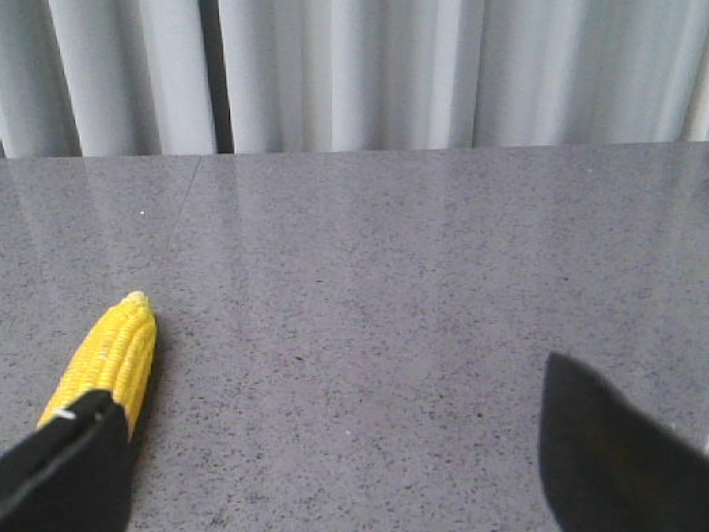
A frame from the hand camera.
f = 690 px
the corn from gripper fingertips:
12.6in
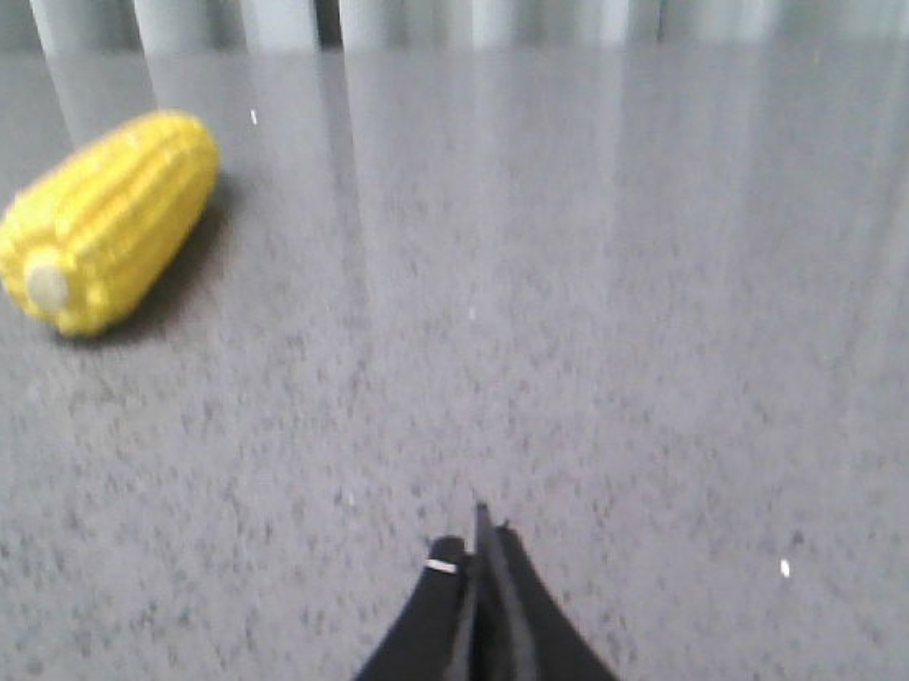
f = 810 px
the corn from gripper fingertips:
8.5in
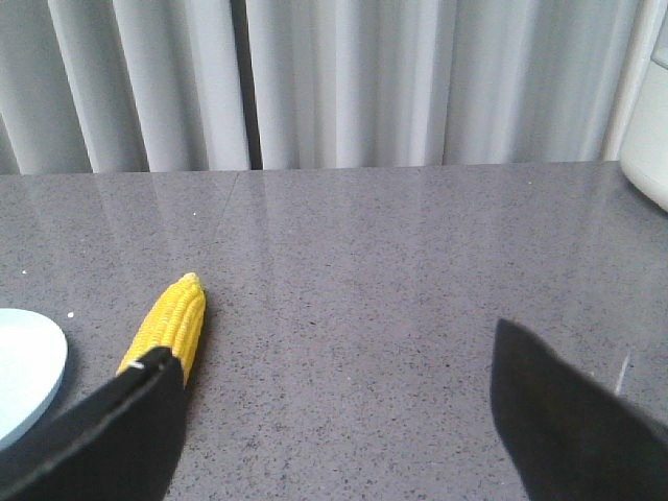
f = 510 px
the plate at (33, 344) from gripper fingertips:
16.5in
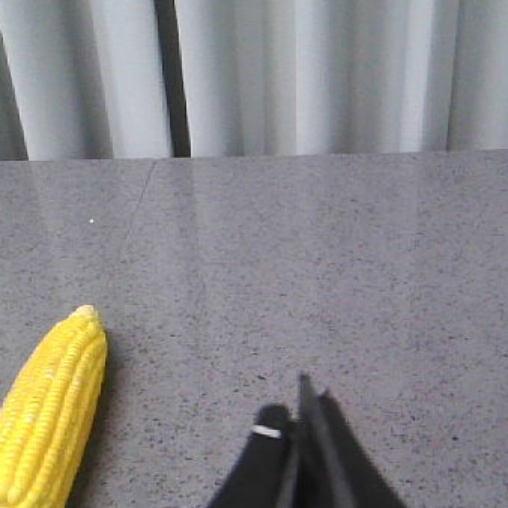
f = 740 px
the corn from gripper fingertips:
11.0in
